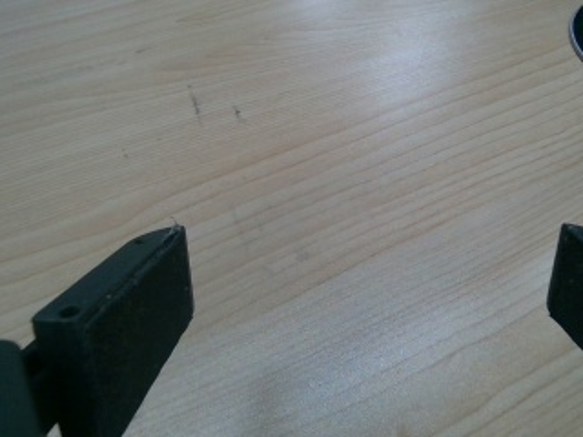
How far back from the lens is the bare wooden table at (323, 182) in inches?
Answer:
7.5 inches
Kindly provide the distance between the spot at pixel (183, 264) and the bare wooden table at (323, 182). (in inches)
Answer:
4.2 inches
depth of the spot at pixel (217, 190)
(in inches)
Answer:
7.7 inches
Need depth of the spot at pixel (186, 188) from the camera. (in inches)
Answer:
7.8 inches
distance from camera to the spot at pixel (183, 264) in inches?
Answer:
3.7 inches
